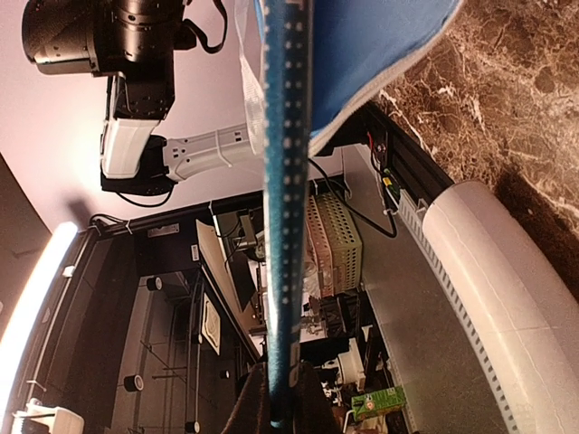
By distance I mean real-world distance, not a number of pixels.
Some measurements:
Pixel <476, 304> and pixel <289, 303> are 15.5 centimetres apart.
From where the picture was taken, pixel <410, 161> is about 36.5 centimetres away.
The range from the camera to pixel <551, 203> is 14.3 centimetres.
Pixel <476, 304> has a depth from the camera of 15.6 centimetres.
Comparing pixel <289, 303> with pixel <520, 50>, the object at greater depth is pixel <520, 50>.
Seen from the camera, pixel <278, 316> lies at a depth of 6.0 centimetres.
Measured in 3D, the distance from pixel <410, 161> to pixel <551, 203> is 23.1 centimetres.
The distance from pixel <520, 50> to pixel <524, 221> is 11.7 centimetres.
